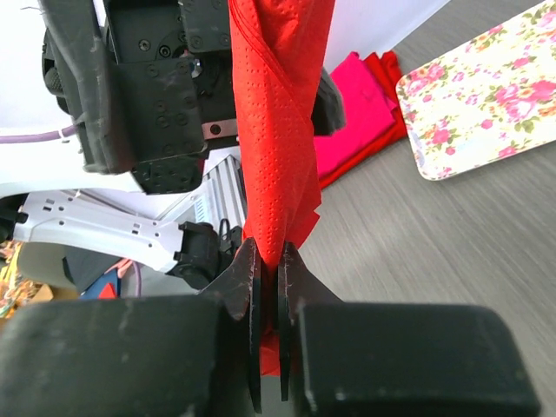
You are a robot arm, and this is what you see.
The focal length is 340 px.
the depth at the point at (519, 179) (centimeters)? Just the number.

39.1

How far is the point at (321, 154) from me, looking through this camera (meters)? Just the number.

0.575

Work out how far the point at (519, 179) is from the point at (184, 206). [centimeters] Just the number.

67.5

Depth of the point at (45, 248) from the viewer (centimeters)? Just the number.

148.9

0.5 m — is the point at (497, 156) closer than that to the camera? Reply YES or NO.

YES

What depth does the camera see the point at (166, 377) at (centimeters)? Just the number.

3.3

